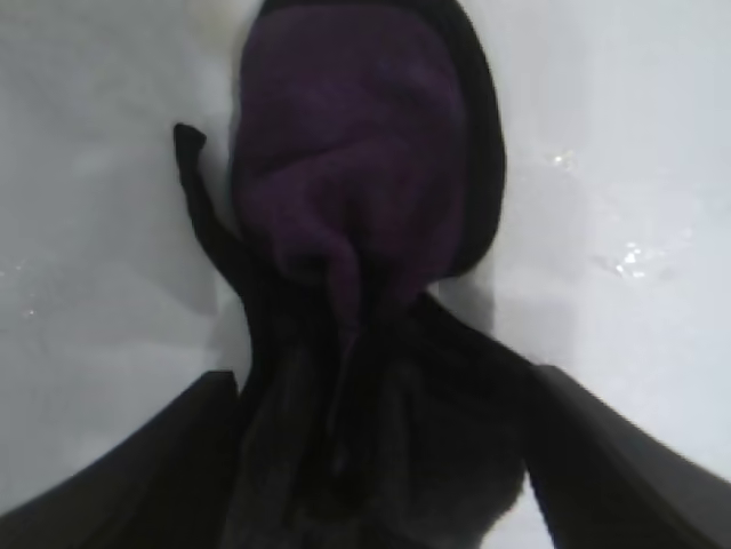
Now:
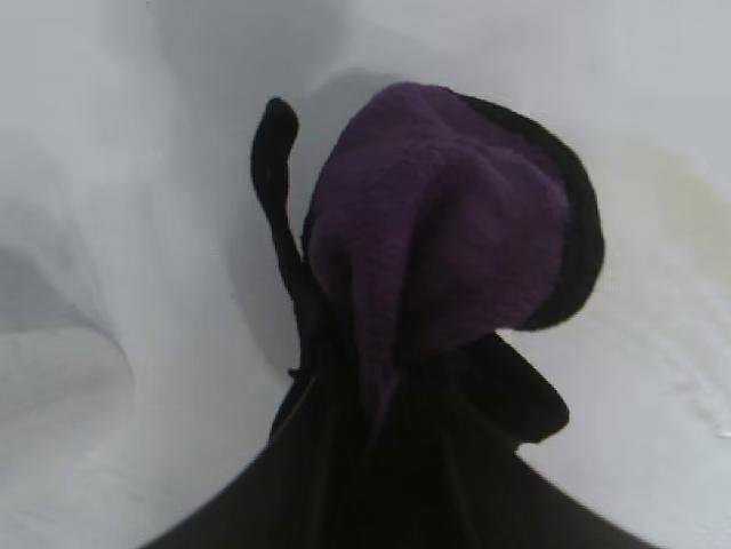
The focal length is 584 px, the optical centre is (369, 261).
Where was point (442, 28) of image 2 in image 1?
out of view
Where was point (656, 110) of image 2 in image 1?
out of view
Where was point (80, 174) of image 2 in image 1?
out of view
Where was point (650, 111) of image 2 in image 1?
out of view
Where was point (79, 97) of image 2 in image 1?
out of view
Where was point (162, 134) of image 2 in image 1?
out of view
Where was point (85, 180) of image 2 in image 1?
out of view
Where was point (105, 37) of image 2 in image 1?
out of view
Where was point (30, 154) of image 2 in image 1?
out of view
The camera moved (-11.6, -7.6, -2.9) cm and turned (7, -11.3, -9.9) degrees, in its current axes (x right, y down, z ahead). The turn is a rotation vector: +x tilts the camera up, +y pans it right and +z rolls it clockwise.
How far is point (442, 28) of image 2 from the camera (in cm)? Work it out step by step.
In image 1: out of view, so can't triangulate
Depth ~ 21.8 cm
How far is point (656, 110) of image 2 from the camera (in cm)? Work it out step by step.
In image 1: out of view, so can't triangulate
Depth ~ 19.8 cm
